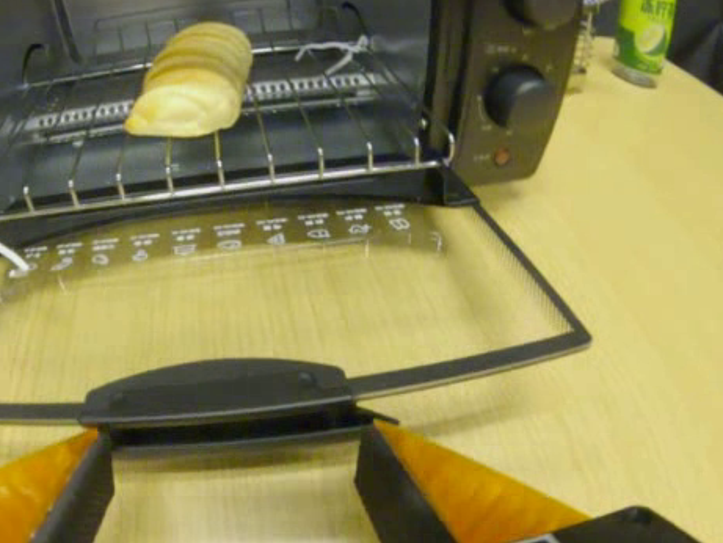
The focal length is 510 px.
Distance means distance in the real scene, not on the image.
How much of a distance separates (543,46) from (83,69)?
31.9cm

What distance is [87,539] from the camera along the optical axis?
0.100 meters

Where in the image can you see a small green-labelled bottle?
[645, 5]

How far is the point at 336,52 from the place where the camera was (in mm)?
318

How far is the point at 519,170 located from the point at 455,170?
0.042 metres

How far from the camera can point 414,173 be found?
0.254 metres

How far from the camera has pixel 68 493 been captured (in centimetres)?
9.6

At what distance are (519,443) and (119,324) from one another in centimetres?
17.8

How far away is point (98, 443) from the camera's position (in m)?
0.126

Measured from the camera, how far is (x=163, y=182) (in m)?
0.222

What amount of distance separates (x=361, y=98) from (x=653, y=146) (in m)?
0.243

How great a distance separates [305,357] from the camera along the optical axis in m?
0.205

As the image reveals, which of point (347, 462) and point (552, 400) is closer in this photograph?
point (347, 462)

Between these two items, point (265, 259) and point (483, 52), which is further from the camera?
point (265, 259)

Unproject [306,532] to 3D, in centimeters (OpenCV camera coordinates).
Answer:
(-1.3, 10.2, 15.4)

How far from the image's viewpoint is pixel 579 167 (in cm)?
31.8

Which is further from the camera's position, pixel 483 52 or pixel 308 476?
pixel 483 52

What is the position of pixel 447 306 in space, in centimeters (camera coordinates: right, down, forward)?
(3.9, 1.8, 22.8)

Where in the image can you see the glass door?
[240,320]

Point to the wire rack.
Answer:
[192,154]
